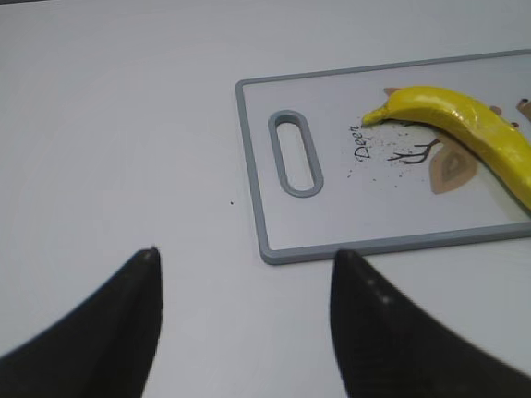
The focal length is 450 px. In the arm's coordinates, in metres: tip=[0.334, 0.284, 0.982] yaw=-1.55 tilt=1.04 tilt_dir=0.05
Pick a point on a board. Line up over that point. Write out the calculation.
Board: pixel (376, 199)
Where the gripper would land: below the picture
Error right in the picture ≈ 0.109 m
Error up in the picture ≈ 0.177 m
Picture right, in the arm's axes = (cos(yaw), sin(yaw)) = (cos(-1.55), sin(-1.55)) = (0.021, -1.000)
Picture up, in the arm's axes = (-sin(yaw), cos(yaw)) = (1.000, 0.021)
Move = error right * picture right + error up * picture up = 0.109 * (0.021, -1.000) + 0.177 * (1.000, 0.021) = (0.179, -0.105) m
New position = tip + move = (0.334, 0.284) + (0.179, -0.105) = (0.513, 0.179) m
Distance to move = sqrt(0.179^2 + (-0.105)^2) = 0.208 m
Already lined up (within 0.02 m)? 0.208 >= 0.02, so no
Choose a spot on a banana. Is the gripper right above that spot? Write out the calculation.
Banana: pixel (500, 146)
Where the gripper would land: below the picture
Error right in the picture ≈ 0.215 m
Error up in the picture ≈ 0.213 m
Picture right, in the arm's axes = (cos(yaw), sin(yaw)) = (cos(-1.55), sin(-1.55)) = (0.021, -1.000)
Picture up, in the arm's axes = (-sin(yaw), cos(yaw)) = (1.000, 0.021)
Move = error right * picture right + error up * picture up = 0.215 * (0.021, -1.000) + 0.213 * (1.000, 0.021) = (0.218, -0.211) m
New position = tip + move = (0.334, 0.284) + (0.218, -0.211) = (0.552, 0.073) m
Distance to move = sqrt(0.218^2 + (-0.211)^2) = 0.303 m
Lined up (within 0.02 m)? 0.303 >= 0.02, so no
